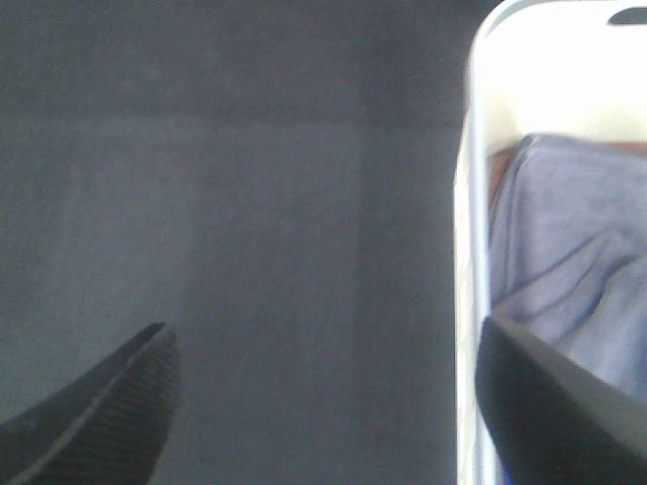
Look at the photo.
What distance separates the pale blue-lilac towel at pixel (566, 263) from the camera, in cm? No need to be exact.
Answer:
approximately 41 centimeters
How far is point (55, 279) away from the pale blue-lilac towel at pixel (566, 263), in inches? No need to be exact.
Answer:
approximately 18 inches
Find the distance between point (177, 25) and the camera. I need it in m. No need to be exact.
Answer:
approximately 0.55 meters
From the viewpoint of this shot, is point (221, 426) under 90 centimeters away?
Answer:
yes
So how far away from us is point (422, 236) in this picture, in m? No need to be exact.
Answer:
approximately 0.46 meters
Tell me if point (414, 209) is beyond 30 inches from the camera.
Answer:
no
